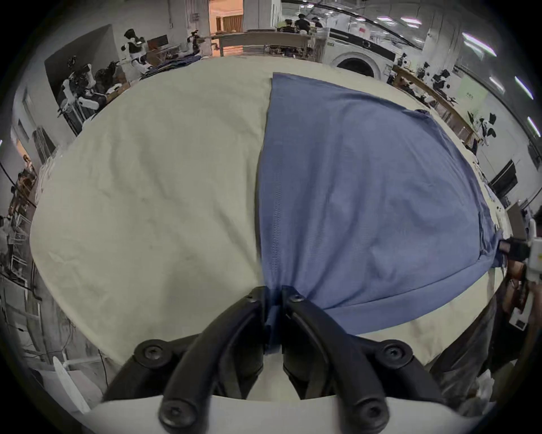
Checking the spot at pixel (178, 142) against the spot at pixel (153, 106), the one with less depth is the spot at pixel (178, 142).
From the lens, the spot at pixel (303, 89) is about 246 millimeters away.
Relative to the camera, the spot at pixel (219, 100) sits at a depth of 225 millimeters.
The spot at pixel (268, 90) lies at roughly 252 millimeters from the camera.
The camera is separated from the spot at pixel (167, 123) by 193 millimeters.
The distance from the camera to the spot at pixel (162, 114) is 209 millimeters.
